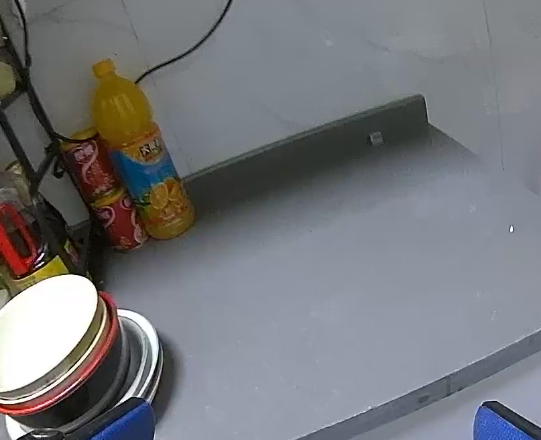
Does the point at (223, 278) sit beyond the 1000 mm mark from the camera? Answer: No
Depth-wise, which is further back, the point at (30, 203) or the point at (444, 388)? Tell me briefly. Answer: The point at (30, 203) lies farther out.
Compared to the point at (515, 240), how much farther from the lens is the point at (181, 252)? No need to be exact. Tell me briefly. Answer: The point at (181, 252) sits 185 mm further back.
